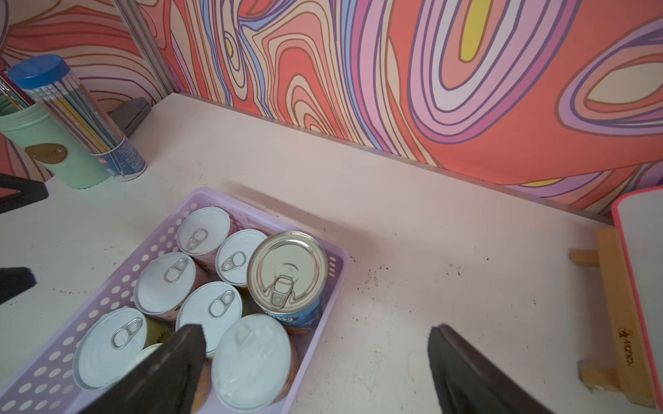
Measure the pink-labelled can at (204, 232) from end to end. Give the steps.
Real size ≈ 7.9 cm
Edge pixels: (193, 259), (215, 207)
Size in pixels = √((215 - 193)² + (259 - 207)²) = 56 px
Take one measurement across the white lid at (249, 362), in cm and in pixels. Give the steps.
Real size ≈ 7.7 cm
Edge pixels: (214, 357), (289, 368)
Size in pixels = √((289 - 214)² + (368 - 357)²) = 76 px
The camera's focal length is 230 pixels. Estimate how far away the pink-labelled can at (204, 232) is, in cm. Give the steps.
Depth = focal length · real size / size in pixels = 230 · 7.9 / 56 = 32.4 cm
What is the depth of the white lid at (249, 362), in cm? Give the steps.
Depth = focal length · real size / size in pixels = 230 · 7.7 / 76 = 23.3 cm
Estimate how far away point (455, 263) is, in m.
0.361
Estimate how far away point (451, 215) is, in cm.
41.2
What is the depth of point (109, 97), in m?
0.594
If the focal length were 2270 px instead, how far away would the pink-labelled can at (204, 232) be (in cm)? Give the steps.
Depth = focal length · real size / size in pixels = 2270 · 7.9 / 56 = 320.2 cm
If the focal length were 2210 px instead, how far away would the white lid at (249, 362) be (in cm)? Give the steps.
Depth = focal length · real size / size in pixels = 2210 · 7.7 / 76 = 223.9 cm
